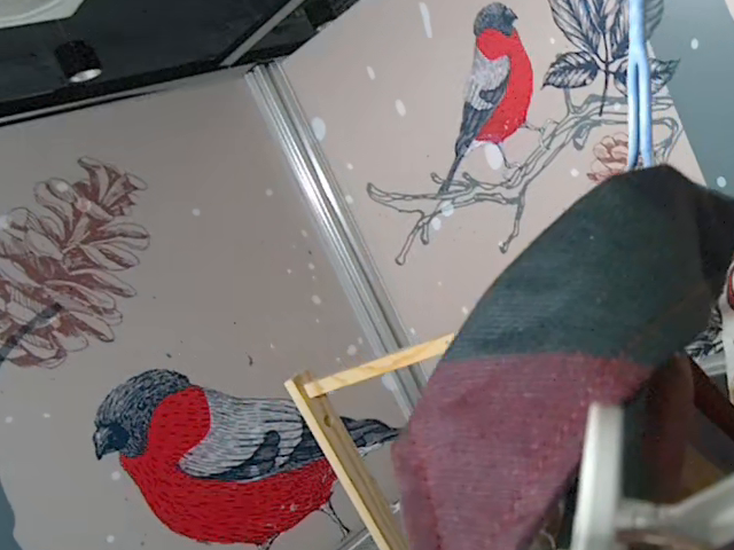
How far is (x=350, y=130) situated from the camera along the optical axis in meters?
1.08

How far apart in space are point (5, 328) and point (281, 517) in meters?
0.35

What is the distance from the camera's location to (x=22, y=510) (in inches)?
35.35

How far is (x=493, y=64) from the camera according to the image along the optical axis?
2.896 ft

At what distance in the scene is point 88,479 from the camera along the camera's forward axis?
93.3 cm

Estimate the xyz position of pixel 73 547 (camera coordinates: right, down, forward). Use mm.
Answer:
(-277, 262, 913)

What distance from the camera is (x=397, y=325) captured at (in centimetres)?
115.3

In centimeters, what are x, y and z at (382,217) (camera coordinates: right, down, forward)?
(3.4, -7.3, 109.5)

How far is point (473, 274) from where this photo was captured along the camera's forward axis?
102.0 centimetres

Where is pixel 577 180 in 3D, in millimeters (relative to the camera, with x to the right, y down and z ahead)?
(243, -102, 859)

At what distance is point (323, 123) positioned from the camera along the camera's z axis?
3.625 ft

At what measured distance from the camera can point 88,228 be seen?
3.258 feet

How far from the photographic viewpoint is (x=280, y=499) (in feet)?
3.39
